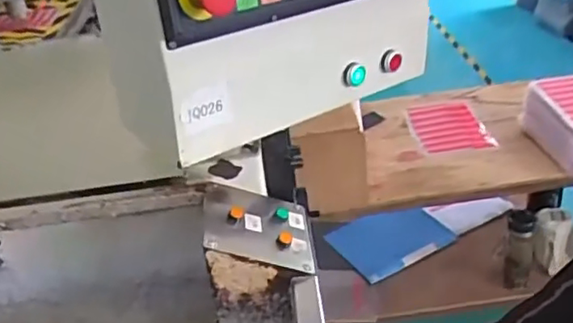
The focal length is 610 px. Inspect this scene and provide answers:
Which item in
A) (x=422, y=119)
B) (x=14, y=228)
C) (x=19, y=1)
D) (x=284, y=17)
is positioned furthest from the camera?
(x=19, y=1)

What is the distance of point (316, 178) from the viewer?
1.34 m

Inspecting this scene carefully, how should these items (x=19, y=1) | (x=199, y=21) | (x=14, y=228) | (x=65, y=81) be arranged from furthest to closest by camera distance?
1. (x=19, y=1)
2. (x=65, y=81)
3. (x=14, y=228)
4. (x=199, y=21)

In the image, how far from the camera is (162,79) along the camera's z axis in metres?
0.67

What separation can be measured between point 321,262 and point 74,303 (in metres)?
0.93

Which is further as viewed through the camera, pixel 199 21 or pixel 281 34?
pixel 281 34

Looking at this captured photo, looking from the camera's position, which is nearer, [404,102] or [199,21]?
[199,21]

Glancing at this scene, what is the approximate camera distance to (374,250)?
1.69m

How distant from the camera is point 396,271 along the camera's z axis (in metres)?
1.66

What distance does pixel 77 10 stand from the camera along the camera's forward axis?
7.078 ft

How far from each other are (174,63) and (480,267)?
3.851 ft

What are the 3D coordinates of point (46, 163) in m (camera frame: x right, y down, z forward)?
(-0.560, 0.005, 1.437)

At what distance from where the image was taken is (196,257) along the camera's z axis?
2.628ft

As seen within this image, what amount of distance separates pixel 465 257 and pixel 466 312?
14.1 cm

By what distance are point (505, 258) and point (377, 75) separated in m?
0.87

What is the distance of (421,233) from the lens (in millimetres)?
1715

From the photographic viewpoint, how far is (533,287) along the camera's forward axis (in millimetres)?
1520

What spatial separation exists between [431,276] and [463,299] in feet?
0.34

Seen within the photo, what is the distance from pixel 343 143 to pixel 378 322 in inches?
19.92

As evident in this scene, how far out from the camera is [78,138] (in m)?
1.39

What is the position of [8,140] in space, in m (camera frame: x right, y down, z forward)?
(-0.627, -0.048, 1.388)

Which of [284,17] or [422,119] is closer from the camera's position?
[284,17]

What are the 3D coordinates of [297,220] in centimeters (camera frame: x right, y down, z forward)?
(1.4, 7.2, 75.0)
